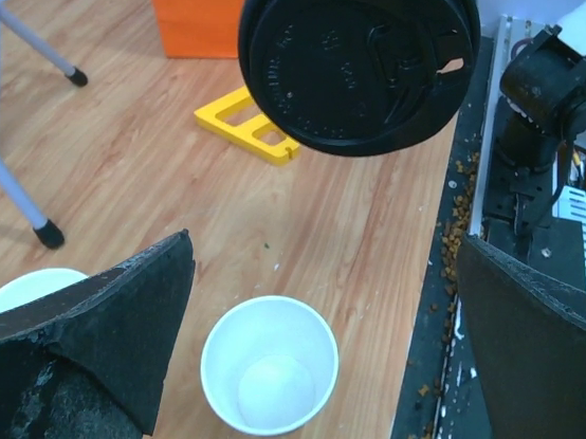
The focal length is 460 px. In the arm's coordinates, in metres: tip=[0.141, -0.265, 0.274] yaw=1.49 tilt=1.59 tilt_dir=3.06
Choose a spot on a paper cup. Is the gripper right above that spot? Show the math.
Paper cup: pixel (44, 280)
Where the gripper would land: (321, 397)
Gap right in the picture ≈ -0.195 m
Gap up in the picture ≈ 0.071 m
Picture right, in the arm's axes = (cos(yaw), sin(yaw)) = (cos(1.49), sin(1.49)) = (0.081, 0.997)
Picture up, in the arm's axes = (-sin(yaw), cos(yaw)) = (-0.997, 0.081)
Move = gap right × picture right + gap up × picture up = -0.195 × (0.081, 0.997) + 0.071 × (-0.997, 0.081) = (-0.087, -0.189) m
Target = tip + move = (0.141, -0.265) + (-0.087, -0.189) = (0.054, -0.454) m
Length of the move = √((-0.087)² + (-0.189)²) = 0.208 m
Lined up (within 0.02 m)? 0.208 ≥ 0.02, so no
